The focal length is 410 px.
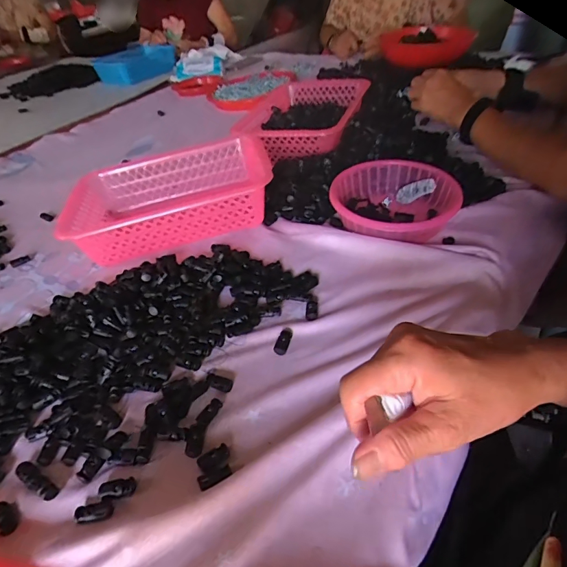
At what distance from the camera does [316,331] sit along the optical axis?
0.441 meters

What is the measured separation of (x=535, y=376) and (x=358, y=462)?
0.400 feet

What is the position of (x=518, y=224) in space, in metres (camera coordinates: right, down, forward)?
(0.311, -0.078, 0.535)

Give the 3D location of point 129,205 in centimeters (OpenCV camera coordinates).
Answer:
(-26.4, -13.4, 69.5)

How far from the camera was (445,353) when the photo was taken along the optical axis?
0.239m

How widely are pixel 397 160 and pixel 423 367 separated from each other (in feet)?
1.406

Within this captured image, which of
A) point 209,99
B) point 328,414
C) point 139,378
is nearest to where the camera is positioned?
point 328,414

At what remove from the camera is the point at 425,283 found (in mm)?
471

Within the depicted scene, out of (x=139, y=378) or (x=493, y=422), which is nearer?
(x=493, y=422)

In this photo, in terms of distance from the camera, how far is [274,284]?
0.497m

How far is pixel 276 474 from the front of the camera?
32.1cm

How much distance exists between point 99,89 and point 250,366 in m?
1.341

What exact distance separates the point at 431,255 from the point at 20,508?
1.560ft

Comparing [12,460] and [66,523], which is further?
[12,460]

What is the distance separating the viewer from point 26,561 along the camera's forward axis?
0.300m

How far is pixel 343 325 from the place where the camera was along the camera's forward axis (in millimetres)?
441

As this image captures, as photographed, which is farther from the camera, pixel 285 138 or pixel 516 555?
pixel 285 138

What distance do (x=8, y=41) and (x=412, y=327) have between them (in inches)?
95.74

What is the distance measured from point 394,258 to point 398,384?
0.281 m

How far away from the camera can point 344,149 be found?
0.661m

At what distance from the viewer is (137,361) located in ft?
1.428

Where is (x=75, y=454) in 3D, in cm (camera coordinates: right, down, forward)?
(-18.5, 15.2, 36.1)

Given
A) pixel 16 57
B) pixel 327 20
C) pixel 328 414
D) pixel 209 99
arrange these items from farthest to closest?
1. pixel 16 57
2. pixel 327 20
3. pixel 209 99
4. pixel 328 414
